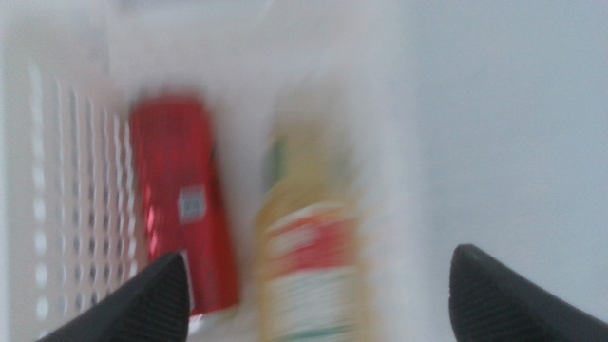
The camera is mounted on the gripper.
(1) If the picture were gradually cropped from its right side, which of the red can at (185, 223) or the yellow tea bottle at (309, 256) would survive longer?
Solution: the red can
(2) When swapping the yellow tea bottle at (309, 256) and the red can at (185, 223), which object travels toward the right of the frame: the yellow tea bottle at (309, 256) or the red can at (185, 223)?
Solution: the red can
